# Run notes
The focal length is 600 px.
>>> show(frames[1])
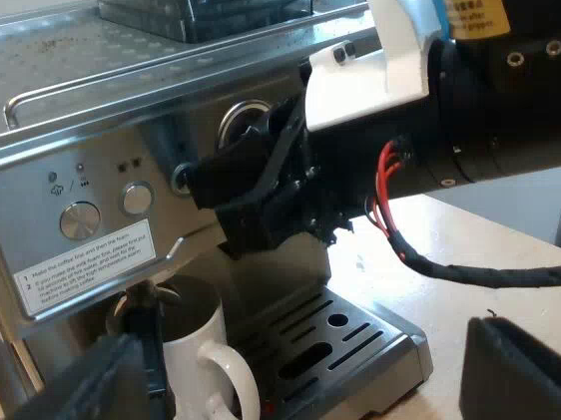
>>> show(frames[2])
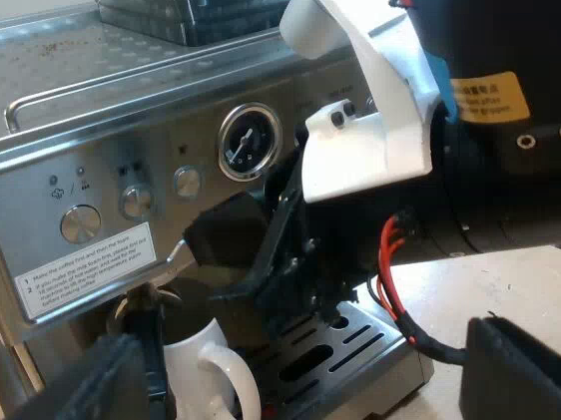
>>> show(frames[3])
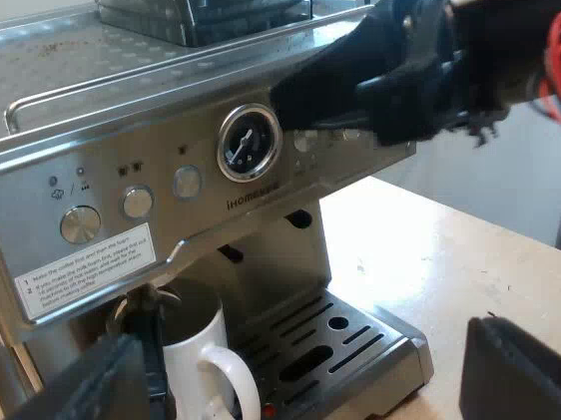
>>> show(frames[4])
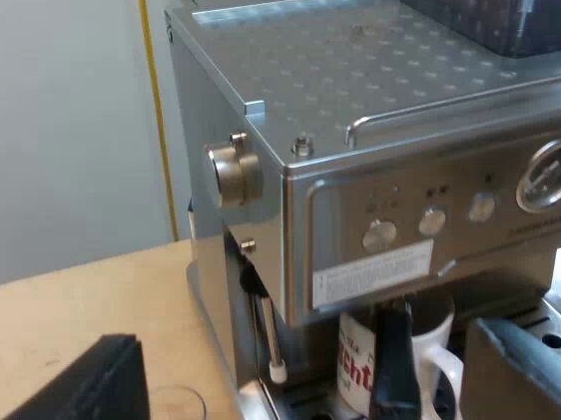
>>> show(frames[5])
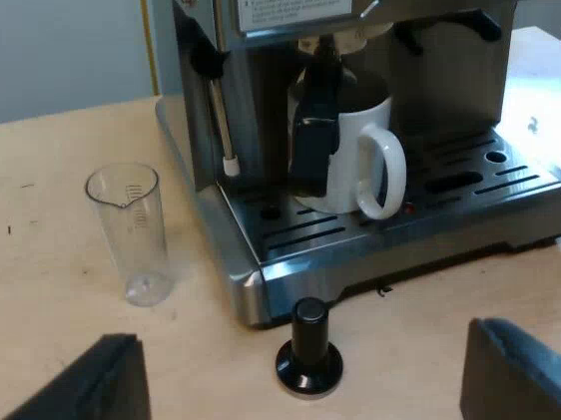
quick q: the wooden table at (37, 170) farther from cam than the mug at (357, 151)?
Yep.
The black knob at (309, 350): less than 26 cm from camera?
Nope.
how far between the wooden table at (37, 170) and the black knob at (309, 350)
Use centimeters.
38.9
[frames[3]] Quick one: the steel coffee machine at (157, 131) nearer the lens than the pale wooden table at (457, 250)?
Yep.
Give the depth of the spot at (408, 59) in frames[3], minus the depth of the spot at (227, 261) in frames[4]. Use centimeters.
-25.1
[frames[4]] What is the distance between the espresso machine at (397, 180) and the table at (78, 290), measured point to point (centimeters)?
48.6
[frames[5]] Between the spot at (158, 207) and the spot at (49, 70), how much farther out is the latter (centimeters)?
68.5
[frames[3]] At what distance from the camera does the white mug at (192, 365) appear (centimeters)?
40.3
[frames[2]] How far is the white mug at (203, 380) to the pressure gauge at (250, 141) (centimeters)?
17.6
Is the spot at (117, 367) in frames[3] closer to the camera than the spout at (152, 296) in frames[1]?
Yep.
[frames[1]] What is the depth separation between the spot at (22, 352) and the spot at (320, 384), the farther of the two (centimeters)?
7.8
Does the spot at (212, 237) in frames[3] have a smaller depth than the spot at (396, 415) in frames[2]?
Yep.
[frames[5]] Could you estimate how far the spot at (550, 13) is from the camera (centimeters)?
156.7
